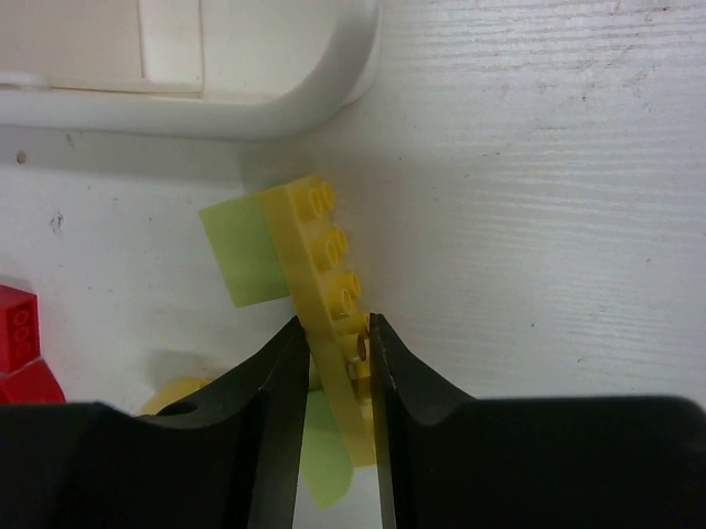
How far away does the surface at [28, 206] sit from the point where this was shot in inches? 6.9
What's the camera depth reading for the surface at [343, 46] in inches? 5.2
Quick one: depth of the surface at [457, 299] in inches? 6.0
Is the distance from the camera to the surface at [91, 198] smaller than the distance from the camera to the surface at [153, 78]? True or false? False.
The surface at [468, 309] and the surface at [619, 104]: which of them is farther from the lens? surface at [468, 309]
